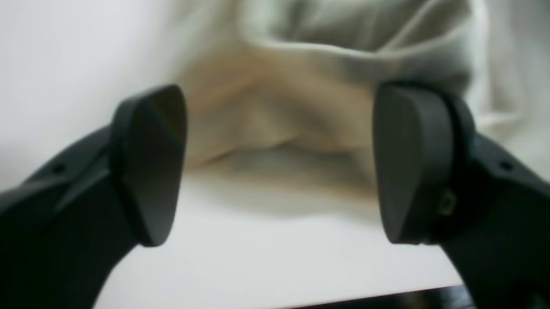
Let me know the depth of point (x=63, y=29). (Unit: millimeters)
approx. 224mm

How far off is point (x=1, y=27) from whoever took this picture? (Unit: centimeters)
approx. 23.0cm

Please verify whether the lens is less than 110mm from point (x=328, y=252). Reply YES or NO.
NO

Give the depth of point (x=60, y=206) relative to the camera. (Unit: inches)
approx. 2.8in

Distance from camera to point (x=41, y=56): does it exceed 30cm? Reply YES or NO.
NO

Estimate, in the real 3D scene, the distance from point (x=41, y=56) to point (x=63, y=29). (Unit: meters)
approx. 0.022m

